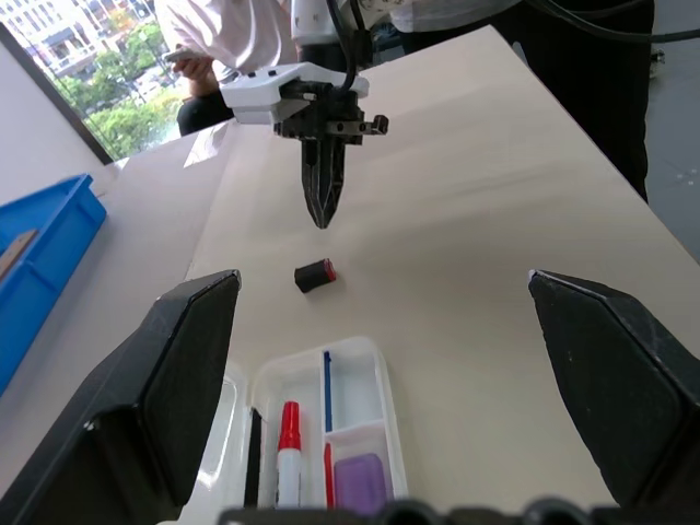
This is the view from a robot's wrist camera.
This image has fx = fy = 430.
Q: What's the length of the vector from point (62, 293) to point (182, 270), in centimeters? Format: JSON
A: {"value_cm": 17.6}
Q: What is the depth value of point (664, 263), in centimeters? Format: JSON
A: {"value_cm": 25.9}
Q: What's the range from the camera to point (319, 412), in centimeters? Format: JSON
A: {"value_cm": 26.2}
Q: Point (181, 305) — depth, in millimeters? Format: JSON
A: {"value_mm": 76}
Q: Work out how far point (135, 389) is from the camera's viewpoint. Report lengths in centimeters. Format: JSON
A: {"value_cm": 6.0}
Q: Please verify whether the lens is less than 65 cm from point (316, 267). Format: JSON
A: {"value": true}
